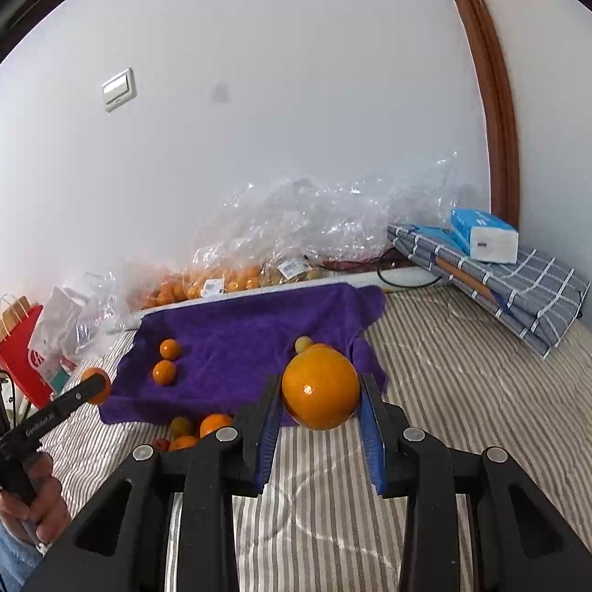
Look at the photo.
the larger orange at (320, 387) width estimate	30 mm
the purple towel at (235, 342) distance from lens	388 mm
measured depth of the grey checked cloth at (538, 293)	308 mm
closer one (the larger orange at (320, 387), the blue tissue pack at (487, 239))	the larger orange
